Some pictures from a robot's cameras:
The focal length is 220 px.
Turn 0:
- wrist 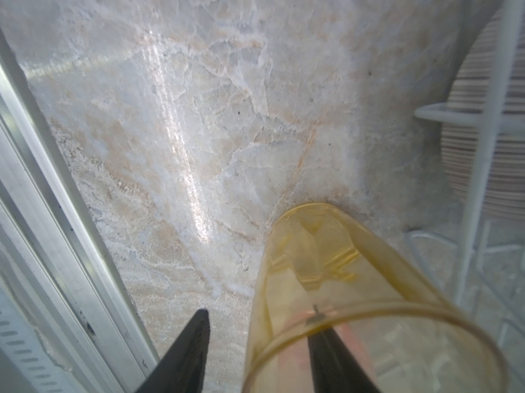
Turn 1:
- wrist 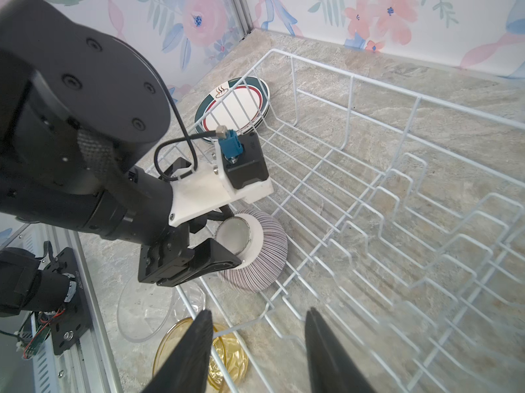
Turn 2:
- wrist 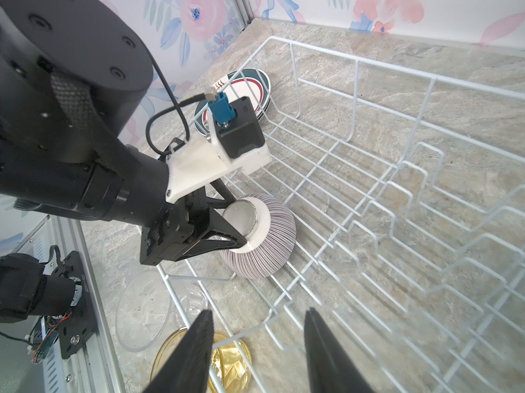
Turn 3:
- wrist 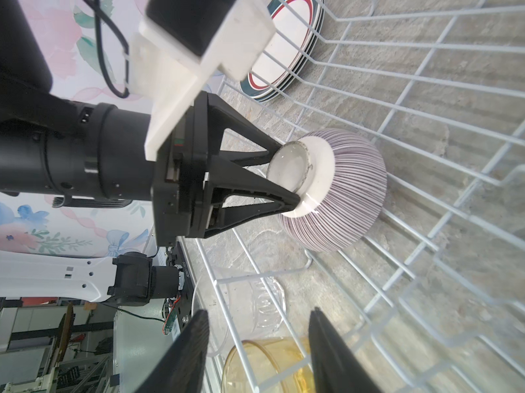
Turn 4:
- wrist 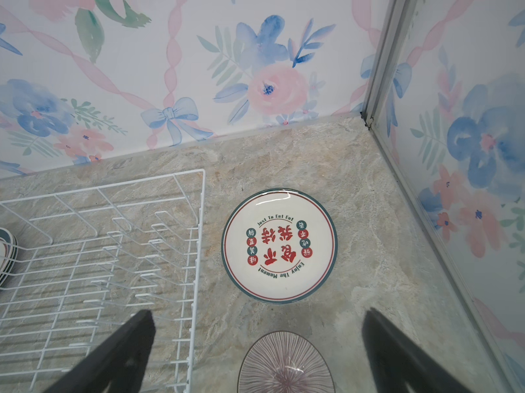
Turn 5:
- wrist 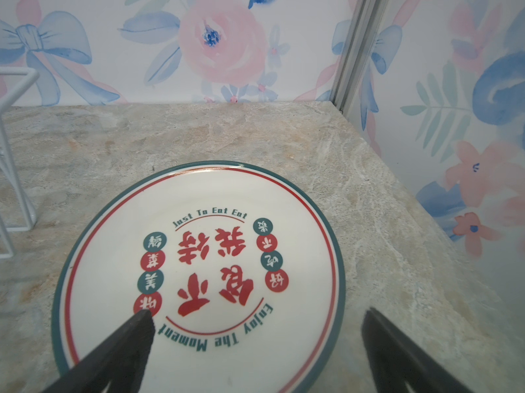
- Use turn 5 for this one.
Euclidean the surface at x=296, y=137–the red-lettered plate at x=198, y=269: 23.6 centimeters
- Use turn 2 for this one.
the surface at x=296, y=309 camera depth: 27.8 centimeters
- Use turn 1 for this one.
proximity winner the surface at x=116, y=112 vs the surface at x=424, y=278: The surface at x=116, y=112
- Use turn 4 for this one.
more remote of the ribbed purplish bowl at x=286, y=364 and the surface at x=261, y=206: The surface at x=261, y=206
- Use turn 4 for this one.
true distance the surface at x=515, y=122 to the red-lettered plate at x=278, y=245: 34.3 centimeters
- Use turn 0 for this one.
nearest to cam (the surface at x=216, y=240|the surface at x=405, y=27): The surface at x=405, y=27
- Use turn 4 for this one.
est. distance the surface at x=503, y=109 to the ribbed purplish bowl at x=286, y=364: 41.5 centimeters
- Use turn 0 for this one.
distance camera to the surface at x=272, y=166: 13.6 centimeters
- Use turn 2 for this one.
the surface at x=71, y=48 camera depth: 8.8 centimeters
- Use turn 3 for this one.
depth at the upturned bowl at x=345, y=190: 16.7 centimeters
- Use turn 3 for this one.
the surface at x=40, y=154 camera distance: 11.5 centimeters
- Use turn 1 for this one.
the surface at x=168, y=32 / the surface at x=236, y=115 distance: 33.8 centimeters
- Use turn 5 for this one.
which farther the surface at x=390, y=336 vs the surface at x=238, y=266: The surface at x=238, y=266
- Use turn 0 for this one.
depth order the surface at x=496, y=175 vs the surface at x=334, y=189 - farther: The surface at x=334, y=189
